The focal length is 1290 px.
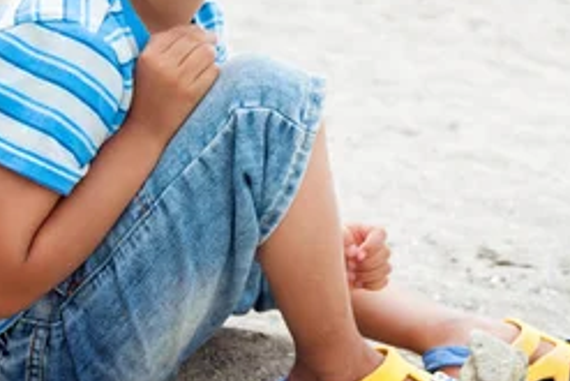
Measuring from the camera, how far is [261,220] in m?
1.95

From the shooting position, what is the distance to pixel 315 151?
1.95 meters

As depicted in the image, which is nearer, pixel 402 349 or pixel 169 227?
pixel 169 227

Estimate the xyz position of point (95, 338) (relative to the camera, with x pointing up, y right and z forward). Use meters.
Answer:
(-0.21, -0.27, 1.95)

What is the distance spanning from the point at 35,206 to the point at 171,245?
211 millimetres

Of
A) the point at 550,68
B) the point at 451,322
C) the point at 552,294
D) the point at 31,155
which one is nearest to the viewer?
the point at 31,155

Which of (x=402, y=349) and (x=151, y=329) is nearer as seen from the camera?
(x=151, y=329)

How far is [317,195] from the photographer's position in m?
1.97

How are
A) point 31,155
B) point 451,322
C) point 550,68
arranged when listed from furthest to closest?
1. point 550,68
2. point 451,322
3. point 31,155

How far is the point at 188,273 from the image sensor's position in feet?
6.34

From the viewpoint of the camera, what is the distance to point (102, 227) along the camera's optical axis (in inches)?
71.9

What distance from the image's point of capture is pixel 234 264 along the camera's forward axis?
1991 millimetres

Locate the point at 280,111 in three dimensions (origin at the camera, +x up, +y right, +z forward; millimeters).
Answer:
(114, -7, 1880)

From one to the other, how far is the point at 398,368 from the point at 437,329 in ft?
1.02

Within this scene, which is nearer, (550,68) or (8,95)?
(8,95)

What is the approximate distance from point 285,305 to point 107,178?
0.42m

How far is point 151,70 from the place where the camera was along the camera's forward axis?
6.05 ft

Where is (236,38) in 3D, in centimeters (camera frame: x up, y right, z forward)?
(58, -18, 490)

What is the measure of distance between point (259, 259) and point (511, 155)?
2.17 m

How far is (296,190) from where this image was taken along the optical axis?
1.94 m

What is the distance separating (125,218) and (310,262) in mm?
312

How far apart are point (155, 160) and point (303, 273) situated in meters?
0.33

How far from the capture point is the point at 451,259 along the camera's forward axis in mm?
3260
